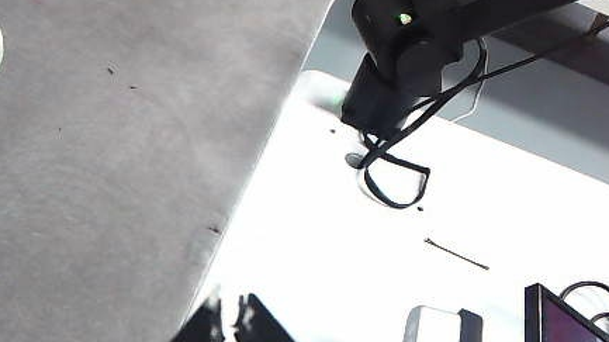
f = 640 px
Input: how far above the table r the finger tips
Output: About 11.1 inches
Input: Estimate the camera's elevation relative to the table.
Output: About 15.4 inches
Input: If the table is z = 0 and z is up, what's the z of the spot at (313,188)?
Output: About 0.0 inches
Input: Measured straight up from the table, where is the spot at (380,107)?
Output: About 1.7 inches
